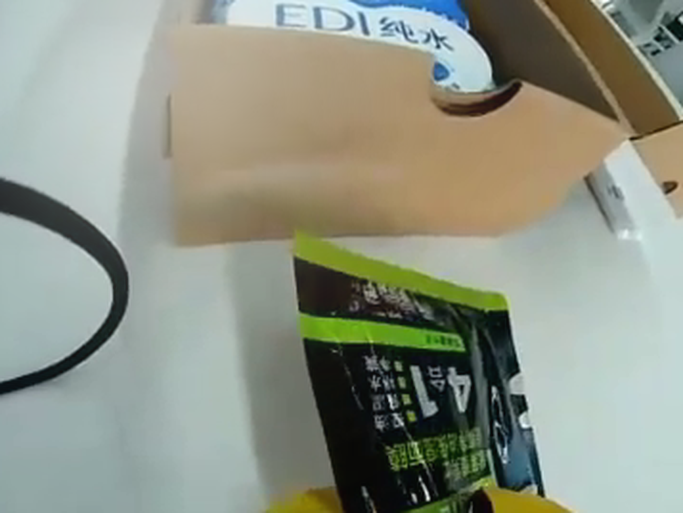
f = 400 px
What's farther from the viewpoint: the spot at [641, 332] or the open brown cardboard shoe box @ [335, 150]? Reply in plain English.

The spot at [641, 332] is more distant.

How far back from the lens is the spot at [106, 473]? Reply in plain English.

Its depth is about 10.2 cm.

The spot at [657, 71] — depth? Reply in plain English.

The camera is 66.4 cm from the spot at [657, 71].

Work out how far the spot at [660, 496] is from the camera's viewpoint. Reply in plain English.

Depth: 15.6 cm.

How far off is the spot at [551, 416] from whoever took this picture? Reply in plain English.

Close to 16.2 cm.

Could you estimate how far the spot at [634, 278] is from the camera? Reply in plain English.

Looks like 23.3 cm.

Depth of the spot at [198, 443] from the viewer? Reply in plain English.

The spot at [198, 443] sits about 11.8 cm away.

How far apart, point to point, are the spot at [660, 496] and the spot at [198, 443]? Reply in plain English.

That's roughly 26.1 cm.

